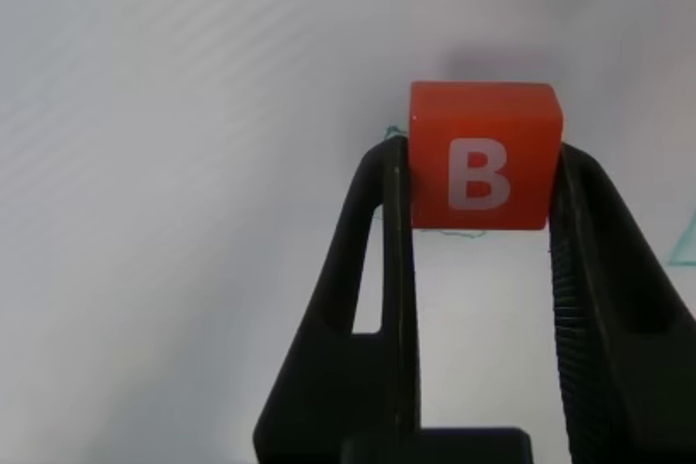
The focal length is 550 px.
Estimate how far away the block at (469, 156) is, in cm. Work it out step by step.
Actual span ≈ 3.1 cm
Edges: (410, 156), (558, 156)
Apparent span = 558 - 410 = 148 px
Distance from the camera = focal length · actual span / apparent span = 550 · 3.1 / 148 = 11.5 cm
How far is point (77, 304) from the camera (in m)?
0.213
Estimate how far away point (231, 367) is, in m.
0.238
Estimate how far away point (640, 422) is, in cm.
6.7
